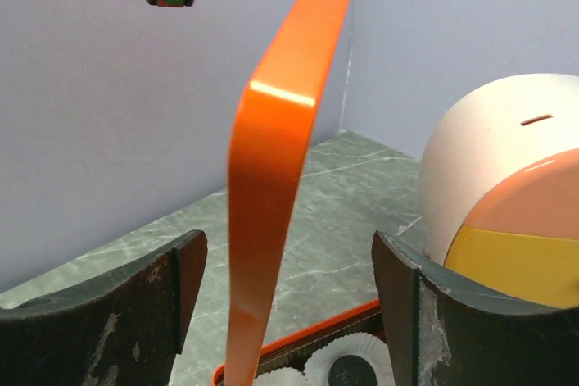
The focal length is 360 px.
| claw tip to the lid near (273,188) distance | 2.9 in |
